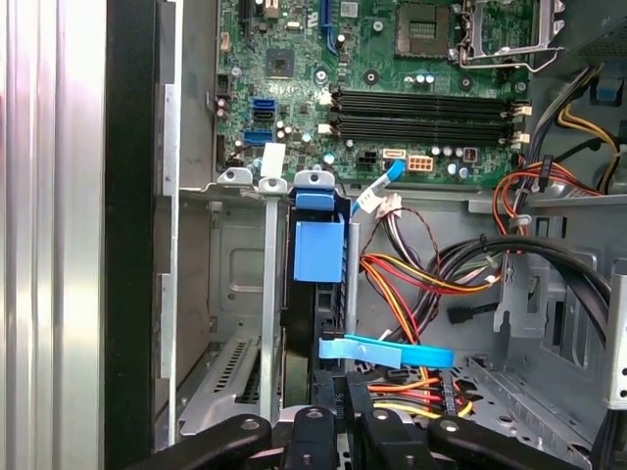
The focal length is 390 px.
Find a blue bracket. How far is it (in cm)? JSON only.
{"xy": [358, 348], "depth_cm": 16.1}
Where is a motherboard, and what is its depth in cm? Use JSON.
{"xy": [360, 83], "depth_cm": 30.0}
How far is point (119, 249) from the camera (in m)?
0.150
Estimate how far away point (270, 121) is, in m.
0.299
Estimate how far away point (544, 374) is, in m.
0.271
